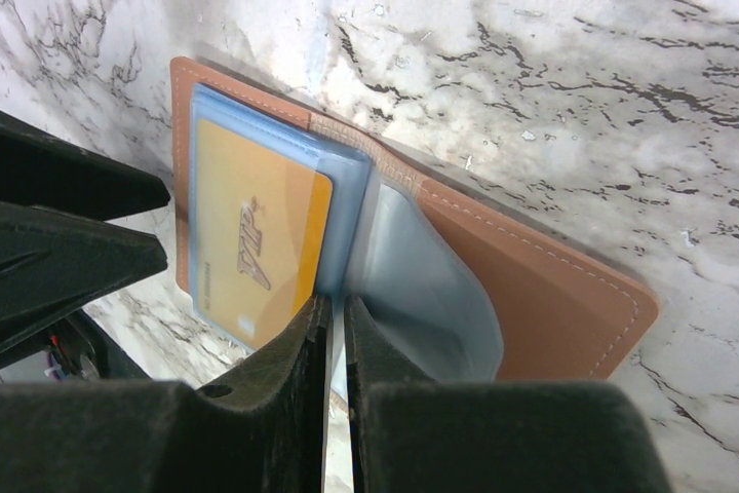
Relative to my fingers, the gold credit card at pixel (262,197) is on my left.
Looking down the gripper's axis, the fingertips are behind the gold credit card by twenty-four millimetres.
